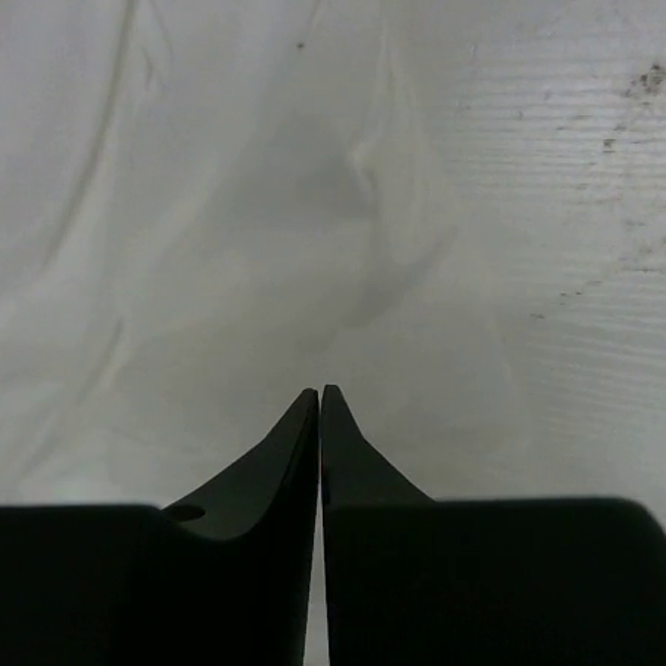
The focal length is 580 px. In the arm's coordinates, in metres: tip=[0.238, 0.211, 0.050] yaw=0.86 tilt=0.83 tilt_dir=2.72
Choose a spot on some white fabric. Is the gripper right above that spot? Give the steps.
White fabric: at (162, 209)
Spot straight below the gripper: (355, 378)
Offset right in the picture ≈ -0.063 m
Offset up in the picture ≈ 0.054 m
Picture right, in the arm's axes = (cos(yaw), sin(yaw)) = (cos(0.86), sin(0.86)) = (0.652, 0.758)
Picture up, in the arm's axes = (-sin(yaw), cos(yaw)) = (-0.758, 0.652)
Move = offset right × picture right + offset up × picture up = -0.063 × (0.652, 0.758) + 0.054 × (-0.758, 0.652) = (-0.082, -0.013) m
New position = tip + move = (0.238, 0.211) + (-0.082, -0.013) = (0.156, 0.198) m
Distance to move = √((-0.082)² + (-0.013)²) = 0.083 m
Lined up (within 0.02 m)? 0.083 ≥ 0.02, so no
